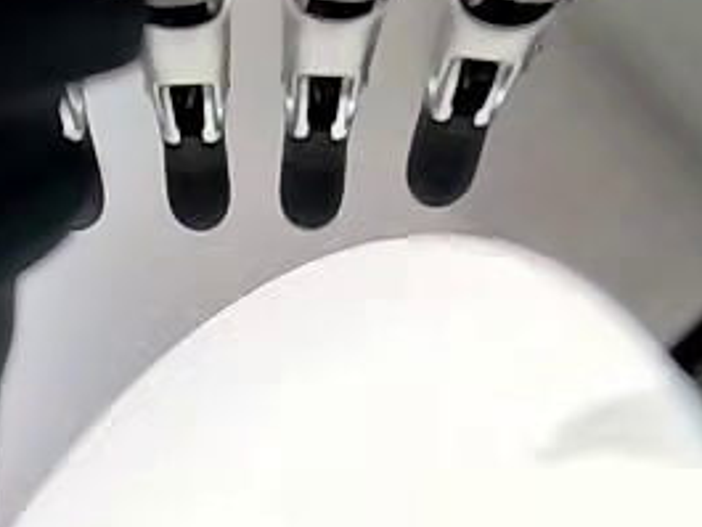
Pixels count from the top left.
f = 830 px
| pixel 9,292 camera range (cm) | 6.2 |
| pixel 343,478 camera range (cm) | 34.6 |
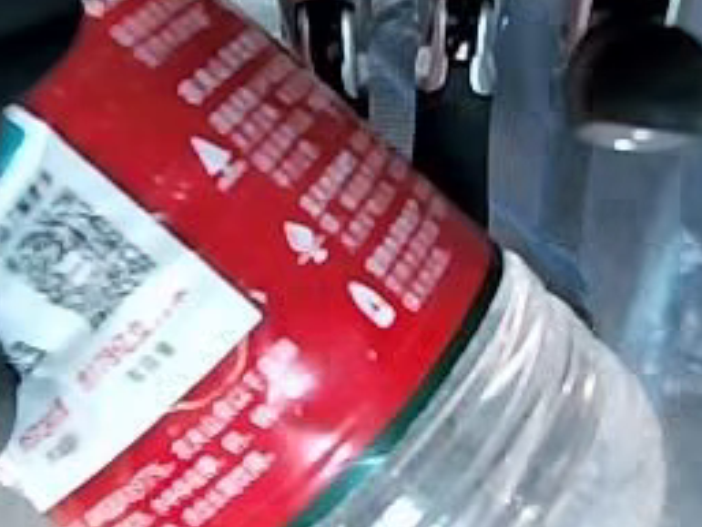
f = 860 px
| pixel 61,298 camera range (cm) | 11.9 |
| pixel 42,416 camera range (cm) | 12.4 |
